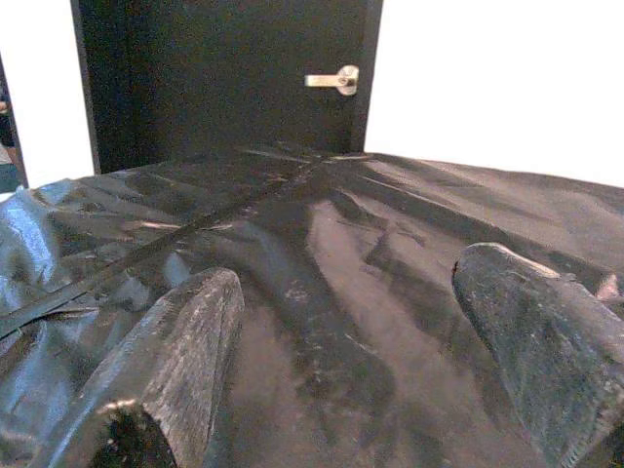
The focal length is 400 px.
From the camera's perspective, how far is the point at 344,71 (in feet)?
2.76

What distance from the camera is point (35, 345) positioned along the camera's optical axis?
17.2cm

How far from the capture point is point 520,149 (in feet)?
2.30

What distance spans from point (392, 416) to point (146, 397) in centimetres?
13.0

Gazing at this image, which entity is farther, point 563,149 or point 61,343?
point 563,149

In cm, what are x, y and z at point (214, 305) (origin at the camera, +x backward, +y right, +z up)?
(-8.2, -2.1, -1.5)

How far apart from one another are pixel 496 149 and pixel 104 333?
712mm

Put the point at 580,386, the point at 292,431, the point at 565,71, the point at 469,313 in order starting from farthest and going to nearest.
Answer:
the point at 565,71
the point at 292,431
the point at 469,313
the point at 580,386

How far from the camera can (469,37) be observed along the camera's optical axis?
0.69m

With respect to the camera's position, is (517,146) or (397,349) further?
(517,146)

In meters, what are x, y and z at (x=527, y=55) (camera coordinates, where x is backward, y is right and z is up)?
(-0.658, 0.354, 0.301)

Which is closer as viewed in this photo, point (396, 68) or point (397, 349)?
point (397, 349)

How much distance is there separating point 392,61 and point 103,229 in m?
0.65

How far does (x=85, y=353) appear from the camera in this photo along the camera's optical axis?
0.563 ft

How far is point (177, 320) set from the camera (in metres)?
0.07

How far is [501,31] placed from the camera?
2.181 ft

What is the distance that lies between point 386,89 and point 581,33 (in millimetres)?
320

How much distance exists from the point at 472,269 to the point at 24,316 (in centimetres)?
20.1

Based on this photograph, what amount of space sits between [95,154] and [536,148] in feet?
3.35

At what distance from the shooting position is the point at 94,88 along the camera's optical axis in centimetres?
97.2

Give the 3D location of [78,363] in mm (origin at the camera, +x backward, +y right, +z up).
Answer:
(-167, -101, -55)

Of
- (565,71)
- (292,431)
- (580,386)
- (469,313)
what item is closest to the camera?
(580,386)

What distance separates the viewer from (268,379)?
0.568 feet
